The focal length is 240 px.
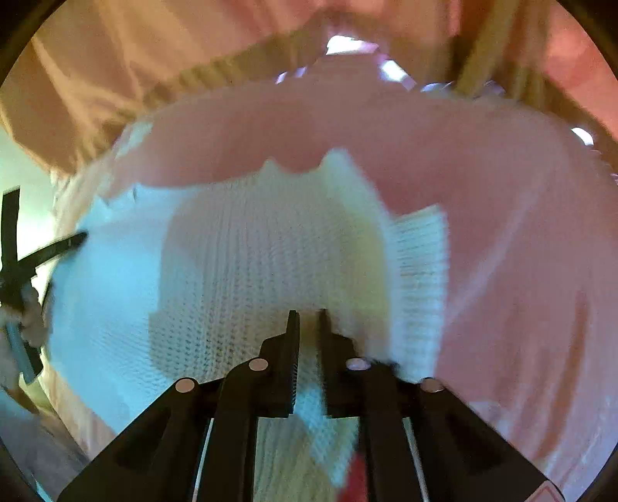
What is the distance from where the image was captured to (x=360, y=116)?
0.663ft

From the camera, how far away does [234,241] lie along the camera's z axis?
0.506 feet

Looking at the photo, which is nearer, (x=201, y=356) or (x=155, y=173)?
(x=201, y=356)

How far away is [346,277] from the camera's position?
0.13m

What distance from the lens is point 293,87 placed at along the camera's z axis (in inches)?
9.55

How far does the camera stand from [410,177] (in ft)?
0.54

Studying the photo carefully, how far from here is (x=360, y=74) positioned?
235mm

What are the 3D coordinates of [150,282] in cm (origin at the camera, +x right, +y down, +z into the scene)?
(-12.5, 1.9, 15.7)

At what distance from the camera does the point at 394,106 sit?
7.92 inches

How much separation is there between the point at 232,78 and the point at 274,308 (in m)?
0.37

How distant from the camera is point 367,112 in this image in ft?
0.66

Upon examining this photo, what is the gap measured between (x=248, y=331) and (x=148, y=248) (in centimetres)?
12.3

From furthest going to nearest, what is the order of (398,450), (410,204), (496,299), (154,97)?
(154,97) → (410,204) → (496,299) → (398,450)

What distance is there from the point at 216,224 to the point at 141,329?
0.336 ft

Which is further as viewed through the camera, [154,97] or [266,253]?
[154,97]

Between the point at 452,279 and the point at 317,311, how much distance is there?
9.0cm

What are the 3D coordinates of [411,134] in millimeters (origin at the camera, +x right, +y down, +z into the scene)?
(97, -116, 183)
